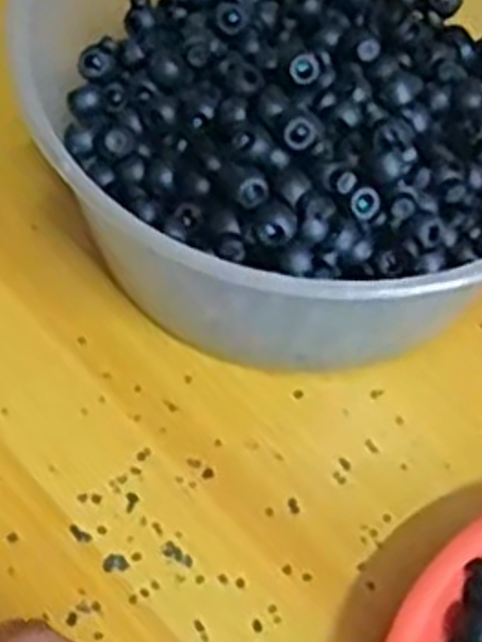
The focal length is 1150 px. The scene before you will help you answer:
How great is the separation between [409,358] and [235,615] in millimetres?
128

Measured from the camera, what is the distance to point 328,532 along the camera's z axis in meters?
0.429

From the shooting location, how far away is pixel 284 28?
48.8cm

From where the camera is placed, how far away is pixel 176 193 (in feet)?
1.461

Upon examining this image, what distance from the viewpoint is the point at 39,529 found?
0.421 metres

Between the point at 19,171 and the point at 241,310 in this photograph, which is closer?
the point at 241,310

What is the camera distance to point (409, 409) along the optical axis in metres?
0.455

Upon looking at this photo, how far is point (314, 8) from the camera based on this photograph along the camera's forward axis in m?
0.490

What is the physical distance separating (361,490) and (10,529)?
5.27 inches

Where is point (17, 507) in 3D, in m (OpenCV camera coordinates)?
(-0.084, 0.070, 0.425)

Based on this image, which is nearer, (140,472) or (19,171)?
(140,472)

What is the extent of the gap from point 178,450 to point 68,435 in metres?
0.043

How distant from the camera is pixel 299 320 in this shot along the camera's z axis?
0.423 metres

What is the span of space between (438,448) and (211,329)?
10.0cm

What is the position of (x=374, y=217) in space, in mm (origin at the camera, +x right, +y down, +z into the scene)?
(51, -39, 443)

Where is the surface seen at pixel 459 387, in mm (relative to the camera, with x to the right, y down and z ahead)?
(87, 27, 463)

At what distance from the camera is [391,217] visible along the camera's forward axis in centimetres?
44.3

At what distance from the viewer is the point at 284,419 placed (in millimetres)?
451

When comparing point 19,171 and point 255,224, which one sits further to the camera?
point 19,171

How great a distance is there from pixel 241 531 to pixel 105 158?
0.507 feet

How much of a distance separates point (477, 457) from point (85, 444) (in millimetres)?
152
